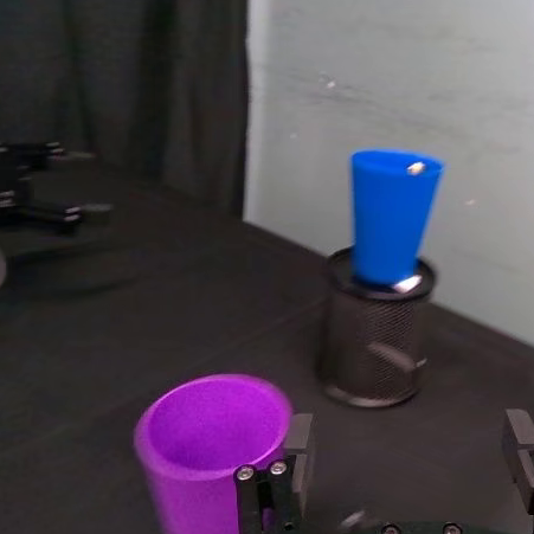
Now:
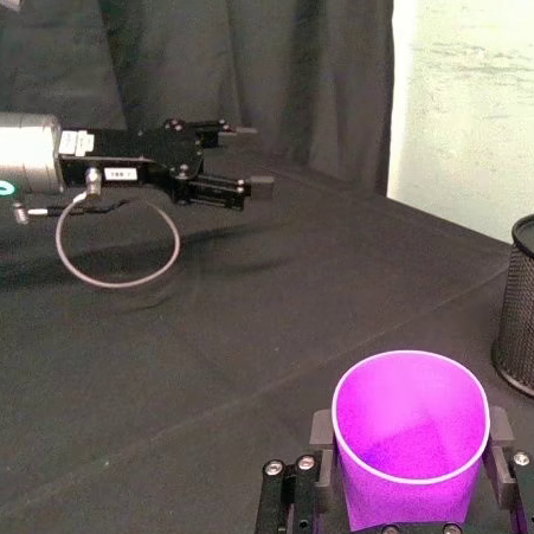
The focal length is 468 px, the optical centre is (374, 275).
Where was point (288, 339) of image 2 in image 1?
[124, 362]
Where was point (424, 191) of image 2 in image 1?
[281, 207]
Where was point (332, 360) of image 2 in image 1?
[168, 380]
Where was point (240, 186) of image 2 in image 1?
[72, 214]
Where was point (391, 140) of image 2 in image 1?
[248, 156]
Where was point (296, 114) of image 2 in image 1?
[146, 125]
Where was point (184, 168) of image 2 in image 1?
[8, 194]
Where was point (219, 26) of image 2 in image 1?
[54, 27]
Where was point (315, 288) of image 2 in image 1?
[156, 310]
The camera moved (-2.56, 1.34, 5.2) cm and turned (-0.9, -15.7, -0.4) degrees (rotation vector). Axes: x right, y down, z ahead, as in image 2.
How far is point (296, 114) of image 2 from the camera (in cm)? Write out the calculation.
In image 1: (146, 125)
Lens distortion: small
Corrected for the turn = (146, 125) rotated by (0.9, 15.7, 0.4) degrees = (289, 129)
Disparity in y = 129 - 114 = 15 px
Pixels from centre = 129 - 275 = -146 px
Depth = (focal length * move down - pixels from centre * move ahead) / disparity = (468 * 1.34 - (-146) * 5.2) / 15 = (627.12 - (-759.2)) / 15 = 1386.32 / 15 = 92.4 cm
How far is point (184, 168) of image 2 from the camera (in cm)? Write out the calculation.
In image 1: (8, 194)
Lens distortion: small
Corrected for the turn = (8, 194) rotated by (0.9, 15.7, 0.4) degrees = (182, 197)
Disparity in y = 197 - 168 = 29 px
Pixels from centre = 197 - 275 = -78 px
Depth = (focal length * move down - pixels from centre * move ahead) / disparity = (468 * 1.34 - (-78) * 5.2) / 29 = (627.12 - (-405.6)) / 29 = 1032.72 / 29 = 35.6 cm
